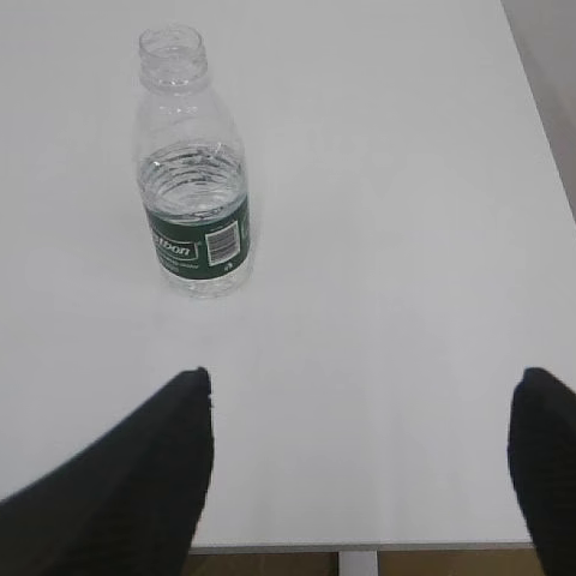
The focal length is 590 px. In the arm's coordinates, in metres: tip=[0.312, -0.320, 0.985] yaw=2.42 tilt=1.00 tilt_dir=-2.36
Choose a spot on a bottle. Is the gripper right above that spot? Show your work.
Bottle: pixel (195, 168)
Where the gripper would land: (308, 547)
Gap right in the picture ~ -0.069 m
Gap up in the picture ~ 0.167 m
Picture right, in the arm's axes = (cos(yaw), sin(yaw)) = (cos(2.42), sin(2.42)) = (-0.751, 0.661)
Picture up, in the arm's axes = (-sin(yaw), cos(yaw)) = (-0.661, -0.751)
Move = gap right * picture right + gap up * picture up = -0.069 * (-0.751, 0.661) + 0.167 * (-0.661, -0.751) = (-0.059, -0.171) m
Target = tip + move = (0.312, -0.320) + (-0.059, -0.171) = (0.253, -0.491) m
Length of the move = sqrt((-0.059)**2 + (-0.171)**2) = 0.181 m
Lined up (within 0.02 m)? 0.181 >= 0.02, so no
